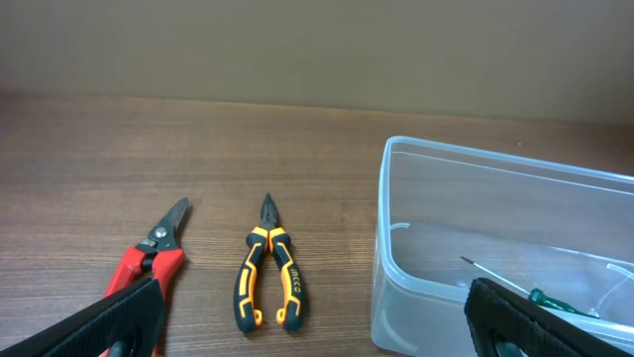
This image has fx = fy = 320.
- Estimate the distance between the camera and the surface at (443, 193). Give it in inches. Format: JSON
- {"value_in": 14.0}
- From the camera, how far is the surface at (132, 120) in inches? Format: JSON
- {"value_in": 19.9}
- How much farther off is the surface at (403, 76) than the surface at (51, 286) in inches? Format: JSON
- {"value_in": 13.4}
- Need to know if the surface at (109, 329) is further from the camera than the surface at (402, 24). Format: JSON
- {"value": false}
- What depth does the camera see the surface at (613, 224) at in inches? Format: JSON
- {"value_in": 13.4}
